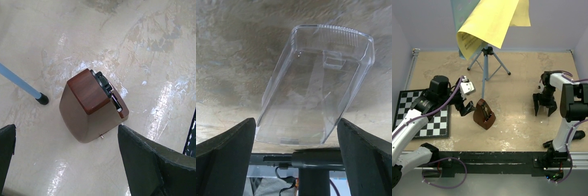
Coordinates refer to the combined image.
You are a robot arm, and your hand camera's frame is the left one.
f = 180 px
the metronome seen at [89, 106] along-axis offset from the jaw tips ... 0.018 meters.
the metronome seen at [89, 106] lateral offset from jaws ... 0.021 meters right.
